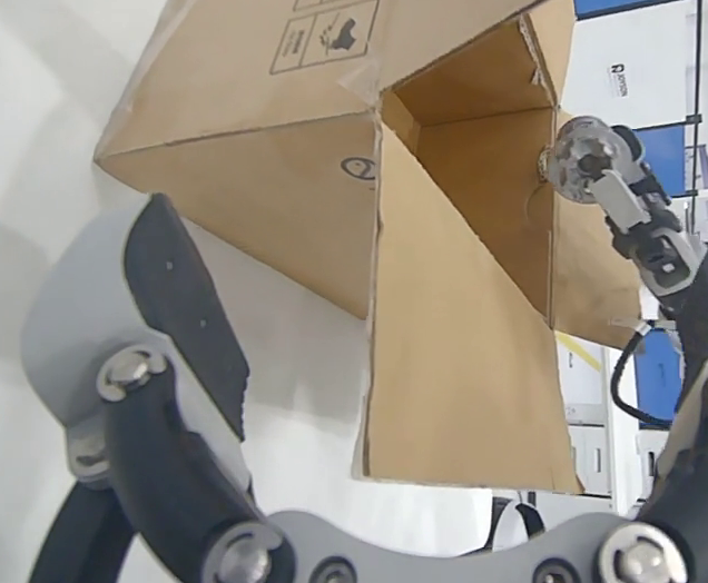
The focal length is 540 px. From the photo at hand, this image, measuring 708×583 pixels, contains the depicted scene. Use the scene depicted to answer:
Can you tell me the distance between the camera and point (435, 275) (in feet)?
0.689

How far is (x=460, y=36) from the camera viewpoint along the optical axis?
0.533 ft

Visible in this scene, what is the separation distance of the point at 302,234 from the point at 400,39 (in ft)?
0.461

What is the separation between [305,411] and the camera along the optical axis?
41.5 centimetres

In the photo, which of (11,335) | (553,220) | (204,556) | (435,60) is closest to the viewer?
(204,556)

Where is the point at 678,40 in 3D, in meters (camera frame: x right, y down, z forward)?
(1.972, -1.523, 2.809)

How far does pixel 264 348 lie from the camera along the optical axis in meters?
0.378

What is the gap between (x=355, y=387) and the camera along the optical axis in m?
0.470

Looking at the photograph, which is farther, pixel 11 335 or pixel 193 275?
pixel 11 335

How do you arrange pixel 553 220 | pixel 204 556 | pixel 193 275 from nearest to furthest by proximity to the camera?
pixel 204 556, pixel 193 275, pixel 553 220

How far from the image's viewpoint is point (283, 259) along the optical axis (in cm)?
35.9

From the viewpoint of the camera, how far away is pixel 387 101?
1.659 feet

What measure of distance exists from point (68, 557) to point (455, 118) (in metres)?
0.525

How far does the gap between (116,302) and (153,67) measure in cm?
23.2

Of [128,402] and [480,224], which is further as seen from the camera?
[480,224]

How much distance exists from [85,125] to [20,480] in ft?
0.527

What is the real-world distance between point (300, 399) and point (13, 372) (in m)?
0.193

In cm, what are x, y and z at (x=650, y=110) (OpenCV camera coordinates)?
(216.3, -130.7, 348.7)

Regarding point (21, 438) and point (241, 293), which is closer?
point (21, 438)

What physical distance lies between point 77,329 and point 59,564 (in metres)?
0.033

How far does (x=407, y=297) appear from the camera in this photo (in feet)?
0.610

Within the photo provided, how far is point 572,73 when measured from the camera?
11.036 ft

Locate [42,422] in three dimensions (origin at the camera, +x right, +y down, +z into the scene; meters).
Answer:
(-0.135, 0.056, 0.262)
